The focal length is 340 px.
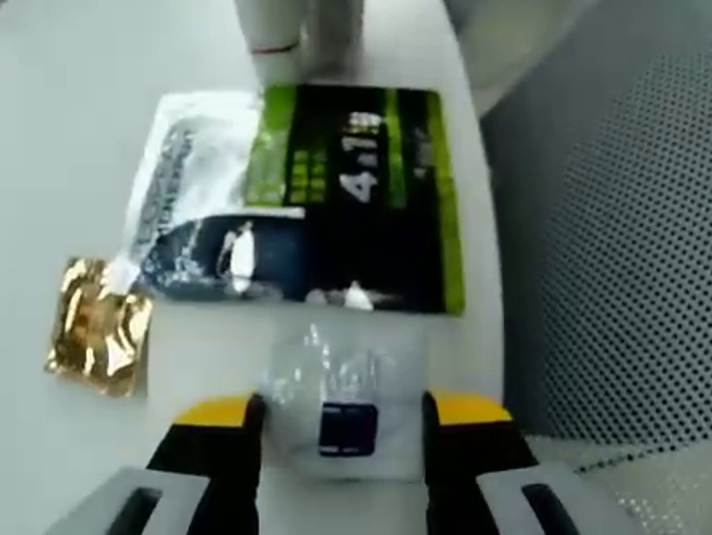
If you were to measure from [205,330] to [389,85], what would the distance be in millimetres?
155

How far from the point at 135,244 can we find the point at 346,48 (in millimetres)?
142

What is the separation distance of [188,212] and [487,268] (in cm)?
13.7

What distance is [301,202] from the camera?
0.142 meters

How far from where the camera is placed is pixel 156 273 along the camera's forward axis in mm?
132

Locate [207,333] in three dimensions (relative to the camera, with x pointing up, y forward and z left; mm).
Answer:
(-28, 128, 60)

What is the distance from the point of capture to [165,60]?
17.3 centimetres

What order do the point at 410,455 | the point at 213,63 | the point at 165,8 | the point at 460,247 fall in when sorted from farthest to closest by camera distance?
the point at 165,8, the point at 213,63, the point at 460,247, the point at 410,455

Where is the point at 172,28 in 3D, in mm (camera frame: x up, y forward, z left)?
(184, 184, 139)

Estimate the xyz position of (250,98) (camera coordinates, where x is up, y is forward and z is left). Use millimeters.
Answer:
(91, 160, 56)

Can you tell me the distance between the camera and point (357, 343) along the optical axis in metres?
0.130

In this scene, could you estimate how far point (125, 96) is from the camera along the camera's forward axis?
0.534ft

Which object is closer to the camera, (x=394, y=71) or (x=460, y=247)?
(x=460, y=247)

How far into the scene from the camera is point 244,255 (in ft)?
0.445

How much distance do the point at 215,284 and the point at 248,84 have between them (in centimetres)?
11.5

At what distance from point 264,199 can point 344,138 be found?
0.048 metres

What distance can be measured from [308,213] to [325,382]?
0.226ft

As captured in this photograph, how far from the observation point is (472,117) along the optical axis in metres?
0.165

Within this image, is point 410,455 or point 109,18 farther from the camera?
point 109,18

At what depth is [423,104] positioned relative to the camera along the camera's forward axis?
162mm

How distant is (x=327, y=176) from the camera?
0.146 meters

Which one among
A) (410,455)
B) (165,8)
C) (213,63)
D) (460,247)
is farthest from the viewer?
(165,8)

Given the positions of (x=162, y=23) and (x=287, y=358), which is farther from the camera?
(x=162, y=23)
